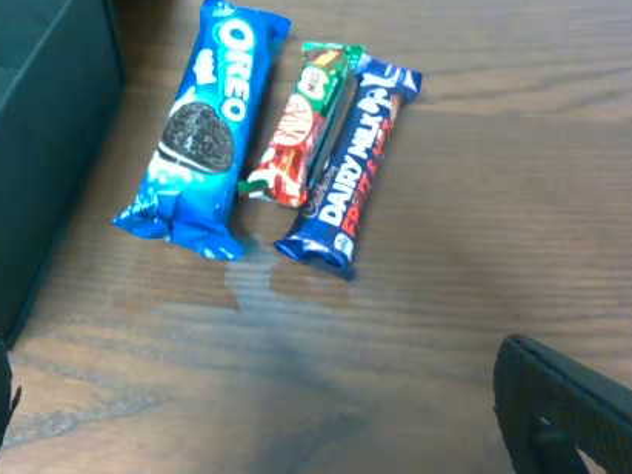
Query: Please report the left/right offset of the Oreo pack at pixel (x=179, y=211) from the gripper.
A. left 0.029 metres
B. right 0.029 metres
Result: A
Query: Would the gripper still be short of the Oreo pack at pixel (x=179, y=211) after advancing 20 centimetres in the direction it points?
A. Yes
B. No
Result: B
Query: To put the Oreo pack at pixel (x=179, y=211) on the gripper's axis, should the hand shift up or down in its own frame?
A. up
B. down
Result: B
